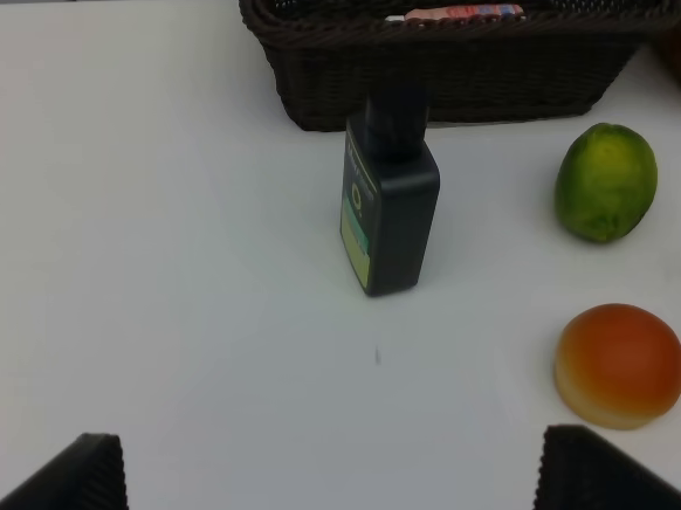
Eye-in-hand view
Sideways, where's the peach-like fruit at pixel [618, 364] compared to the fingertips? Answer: 148 mm right
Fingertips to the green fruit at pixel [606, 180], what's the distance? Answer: Roughly 358 mm
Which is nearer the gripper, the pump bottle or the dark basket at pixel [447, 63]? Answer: The pump bottle
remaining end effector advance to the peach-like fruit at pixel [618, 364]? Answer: Roughly 205 mm
